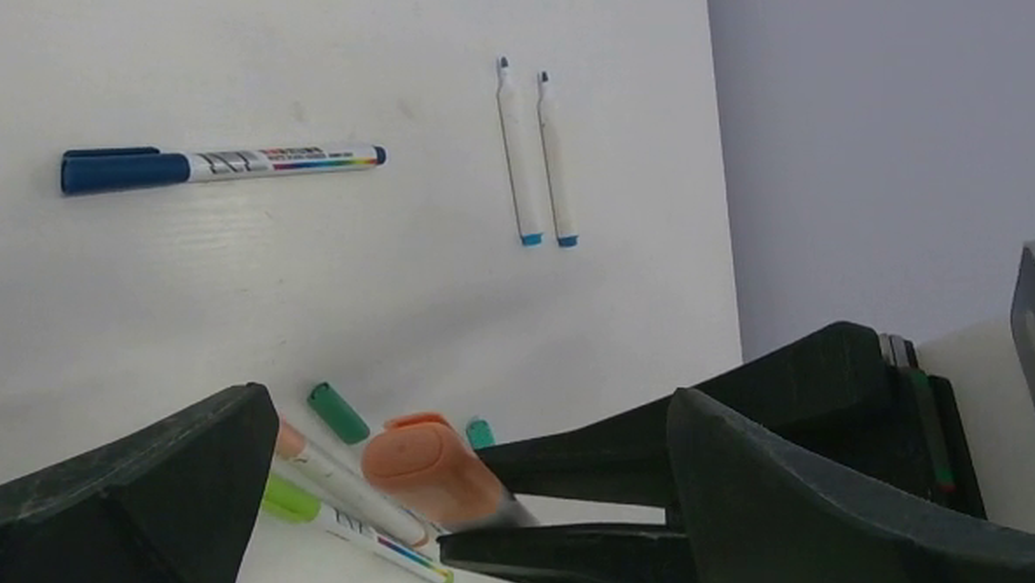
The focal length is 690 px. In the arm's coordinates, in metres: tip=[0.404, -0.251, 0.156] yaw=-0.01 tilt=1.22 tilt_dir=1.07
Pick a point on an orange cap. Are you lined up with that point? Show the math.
Orange cap: at (418, 461)
Going straight down, the gripper lands at: (154, 389)
Gap right in the picture ≈ -0.001 m
Gap up in the picture ≈ -0.014 m
Picture right, in the arm's axes = (cos(yaw), sin(yaw)) = (cos(-0.01), sin(-0.01)) = (1.000, -0.010)
Picture up, in the arm's axes = (-sin(yaw), cos(yaw)) = (0.010, 1.000)
Move = gap right × picture right + gap up × picture up = -0.001 × (1.000, -0.010) + (-0.014) × (0.010, 1.000) = (-0.001, -0.014) m
New position = tip + move = (0.404, -0.251) + (-0.001, -0.014) = (0.403, -0.265) m
Length of the move = √((-0.001)² + (-0.014)²) = 0.014 m
Lined up (within 0.02 m)? 0.014 < 0.02, so yes
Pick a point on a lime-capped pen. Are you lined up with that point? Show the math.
Lime-capped pen: at (285, 501)
Going straight down, the gripper lands at: (154, 389)
Gap right in the picture ≈ 0.051 m
Gap up in the picture ≈ -0.044 m
Picture right, in the arm's axes = (cos(yaw), sin(yaw)) = (cos(-0.01), sin(-0.01)) = (1.000, -0.010)
Picture up, in the arm's axes = (-sin(yaw), cos(yaw)) = (0.010, 1.000)
Move = gap right × picture right + gap up × picture up = 0.051 × (1.000, -0.010) + (-0.044) × (0.010, 1.000) = (0.051, -0.045) m
New position = tip + move = (0.404, -0.251) + (0.051, -0.045) = (0.455, -0.296) m
Length of the move = √(0.051² + (-0.045)²) = 0.068 m
Lined up (within 0.02 m)? 0.068 ≥ 0.02, so no
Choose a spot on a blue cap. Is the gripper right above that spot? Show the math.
Blue cap: at (91, 170)
Going straight down, the gripper lands at: (154, 389)
Gap right in the picture ≈ -0.029 m
Gap up in the picture ≈ 0.071 m
Picture right, in the arm's axes = (cos(yaw), sin(yaw)) = (cos(-0.01), sin(-0.01)) = (1.000, -0.010)
Picture up, in the arm's axes = (-sin(yaw), cos(yaw)) = (0.010, 1.000)
Move = gap right × picture right + gap up × picture up = -0.029 × (1.000, -0.010) + 0.071 × (0.010, 1.000) = (-0.028, 0.071) m
New position = tip + move = (0.404, -0.251) + (-0.028, 0.071) = (0.376, -0.180) m
Length of the move = √((-0.028)² + 0.071²) = 0.076 m
Lined up (within 0.02 m)? 0.076 ≥ 0.02, so no
